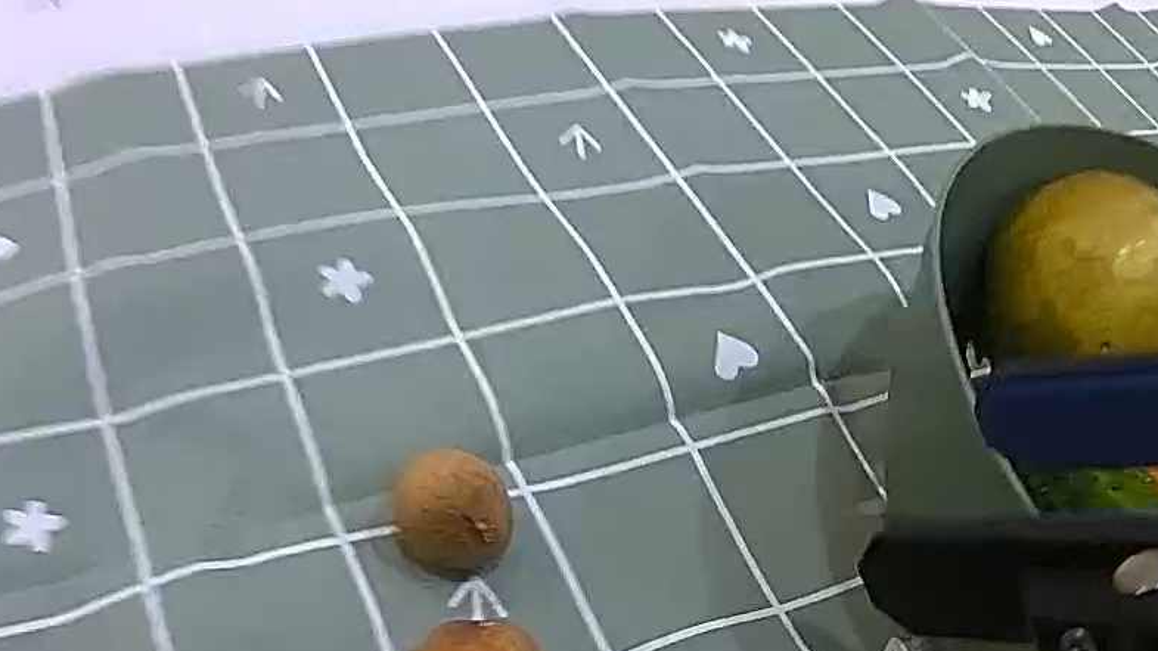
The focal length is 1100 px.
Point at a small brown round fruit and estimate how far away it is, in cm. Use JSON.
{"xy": [450, 498], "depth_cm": 24.5}
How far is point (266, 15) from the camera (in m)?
0.378
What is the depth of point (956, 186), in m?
0.245
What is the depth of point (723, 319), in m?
0.311
